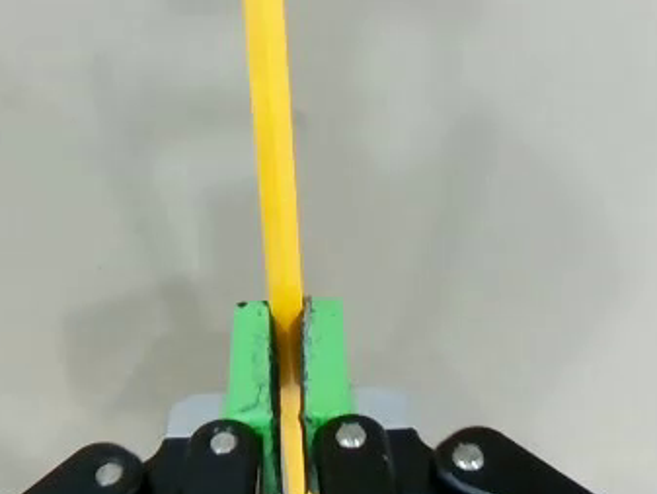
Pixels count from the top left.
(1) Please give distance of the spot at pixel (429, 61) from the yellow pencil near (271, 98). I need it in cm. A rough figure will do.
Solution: They're about 7 cm apart.
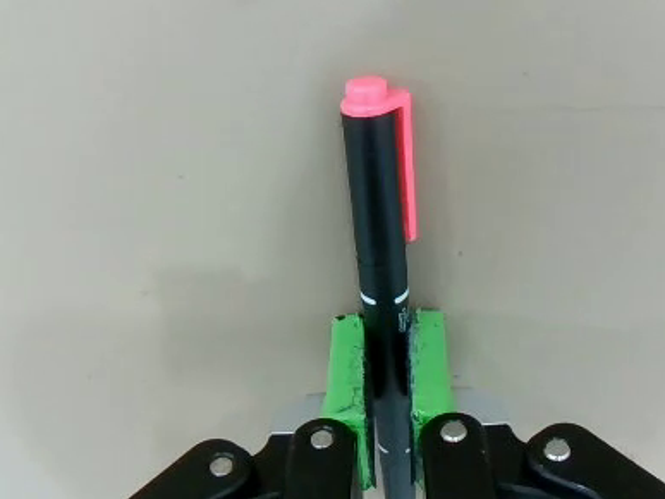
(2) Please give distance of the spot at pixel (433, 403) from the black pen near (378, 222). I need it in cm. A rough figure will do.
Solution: They're about 4 cm apart.
